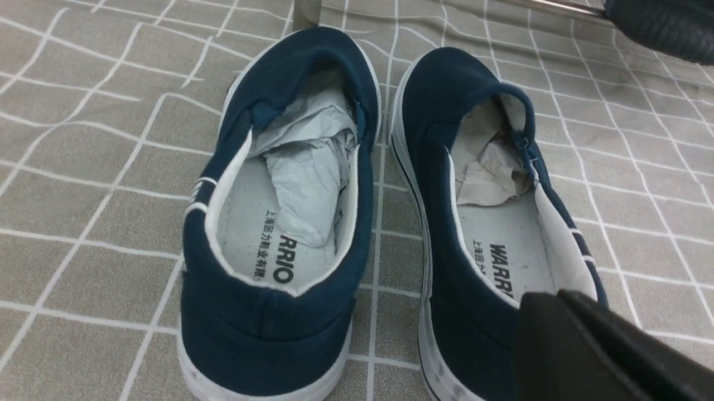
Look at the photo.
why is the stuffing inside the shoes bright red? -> It isn't red, it's whitish crumpled paper
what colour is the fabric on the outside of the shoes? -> Dark navy blue
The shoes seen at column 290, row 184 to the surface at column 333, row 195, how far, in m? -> 0.022 m.
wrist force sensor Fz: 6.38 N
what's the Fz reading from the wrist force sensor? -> 6.38 N
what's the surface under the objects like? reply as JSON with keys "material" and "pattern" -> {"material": "fabric", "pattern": "white grid lines on grey-beige"}
